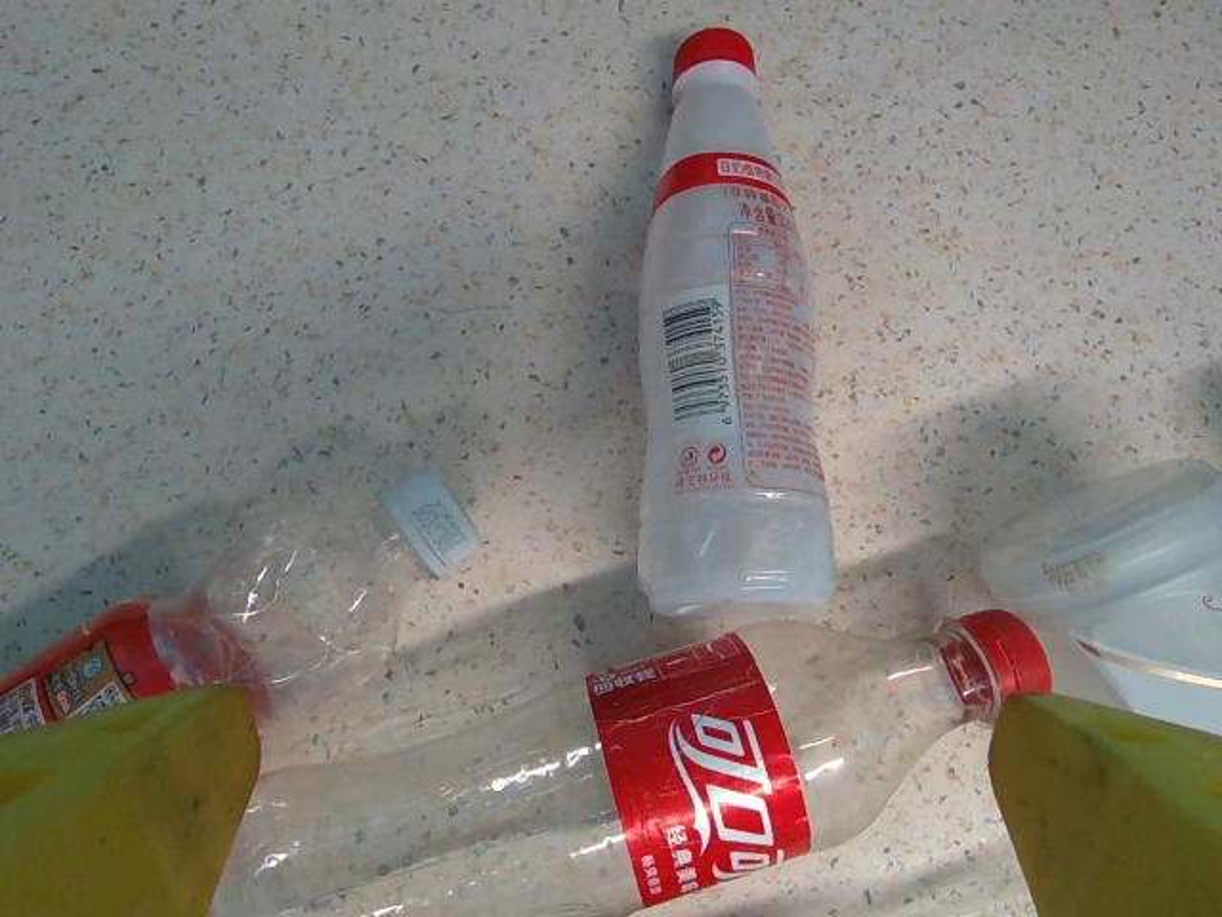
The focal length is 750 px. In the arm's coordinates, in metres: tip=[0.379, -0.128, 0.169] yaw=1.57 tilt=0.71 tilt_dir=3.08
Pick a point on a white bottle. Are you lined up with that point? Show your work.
White bottle: at (736, 526)
Where the gripper would land if it went straight down: (602, 682)
Error right in the picture ≈ 0.034 m
Error up in the picture ≈ 0.040 m
Picture right, in the arm's axes = (cos(yaw), sin(yaw)) = (cos(1.57), sin(1.57)) = (0.001, 1.000)
Picture up, in the arm's axes = (-sin(yaw), cos(yaw)) = (-1.000, 0.001)
Move = error right × picture right + error up × picture up = 0.034 × (0.001, 1.000) + 0.040 × (-1.000, 0.001) = (-0.040, 0.034) m
New position = tip + move = (0.379, -0.128) + (-0.040, 0.034) = (0.339, -0.094) m
Distance to move = √((-0.040)² + 0.034²) = 0.052 m
Lined up (within 0.02 m)? 0.052 ≥ 0.02, so no
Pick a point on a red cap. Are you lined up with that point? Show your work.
Red cap: at (711, 42)
Where the gripper would land if it went straight down: (602, 682)
Error right in the picture ≈ 0.037 m
Error up in the picture ≈ 0.215 m
Picture right, in the arm's axes = (cos(yaw), sin(yaw)) = (cos(1.57), sin(1.57)) = (0.001, 1.000)
Picture up, in the arm's axes = (-sin(yaw), cos(yaw)) = (-1.000, 0.001)
Move = error right × picture right + error up × picture up = 0.037 × (0.001, 1.000) + 0.215 × (-1.000, 0.001) = (-0.215, 0.037) m
New position = tip + move = (0.379, -0.128) + (-0.215, 0.037) = (0.164, -0.091) m
Distance to move = √((-0.215)² + 0.037²) = 0.218 m
Lined up (within 0.02 m)? 0.218 ≥ 0.02, so no
